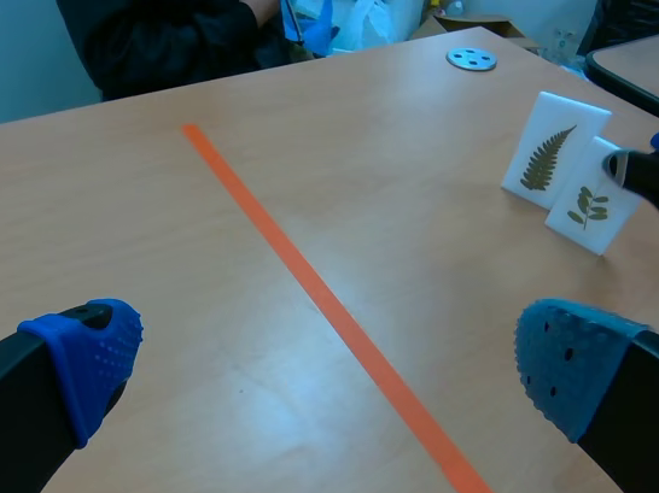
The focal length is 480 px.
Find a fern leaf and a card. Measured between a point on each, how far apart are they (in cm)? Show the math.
Fern leaf: at (537, 175), depth ≈ 48.5 cm
Card: at (561, 127), depth ≈ 44.8 cm
Difference in the image plane ≈ 3.7 cm
Depth difference = 48.5 − 44.8 = 3.7 cm
Distance = √(difference in the image plane² + depth difference²) = √(3.7² + 3.7²) = 5.2 cm
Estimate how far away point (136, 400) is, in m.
0.334
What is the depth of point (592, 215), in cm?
44.3
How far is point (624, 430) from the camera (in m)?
0.083
